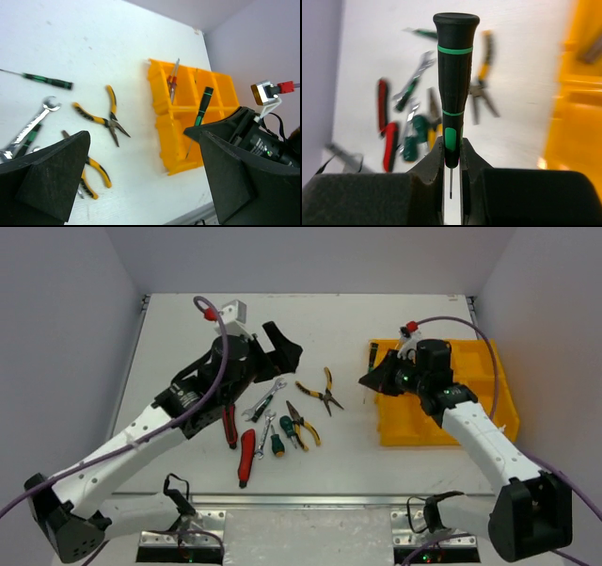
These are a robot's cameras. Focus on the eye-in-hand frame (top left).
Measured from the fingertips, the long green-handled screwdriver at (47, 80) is 34.6 cm away.
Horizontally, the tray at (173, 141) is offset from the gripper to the right.
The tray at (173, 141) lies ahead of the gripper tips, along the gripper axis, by 17.0 cm.
